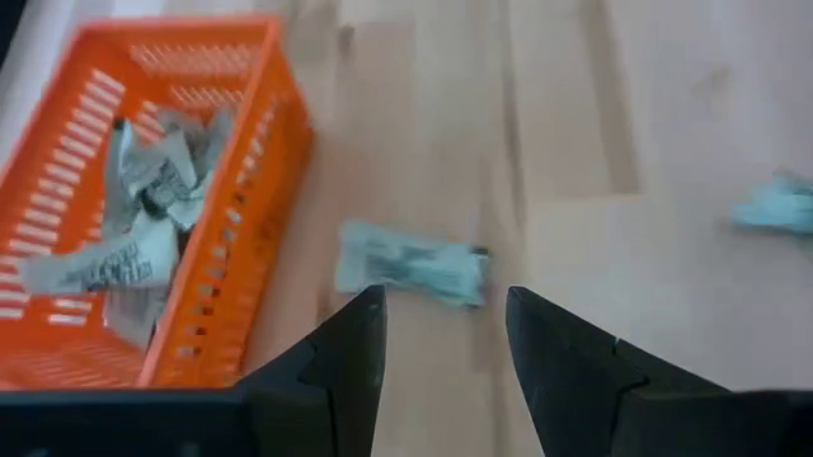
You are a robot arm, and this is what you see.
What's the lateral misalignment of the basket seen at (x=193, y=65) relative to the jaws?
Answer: Left by 10.9 cm
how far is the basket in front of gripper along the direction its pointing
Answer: 10.4 cm
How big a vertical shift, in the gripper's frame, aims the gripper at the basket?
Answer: Up by 6.4 cm
